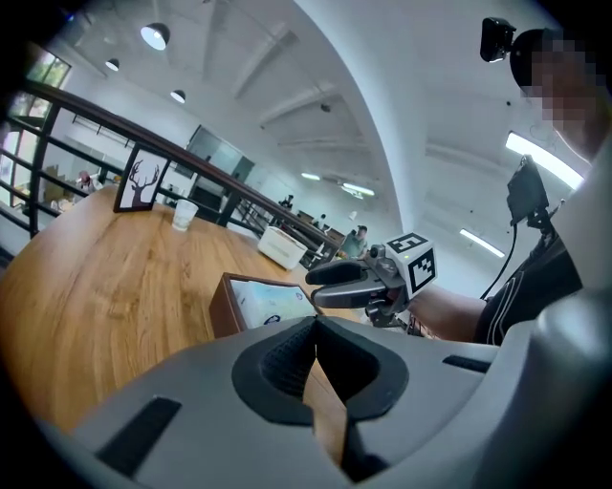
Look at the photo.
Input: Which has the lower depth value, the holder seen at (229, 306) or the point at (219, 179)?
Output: The holder seen at (229, 306) sits closer.
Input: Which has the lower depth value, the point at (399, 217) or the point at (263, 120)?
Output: The point at (399, 217) sits closer.
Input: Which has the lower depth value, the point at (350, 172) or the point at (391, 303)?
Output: The point at (391, 303) sits closer.
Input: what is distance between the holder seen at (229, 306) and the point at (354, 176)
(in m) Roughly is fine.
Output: They're about 5.2 metres apart.
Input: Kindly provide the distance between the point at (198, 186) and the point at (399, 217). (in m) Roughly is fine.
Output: Looks like 5.9 metres.
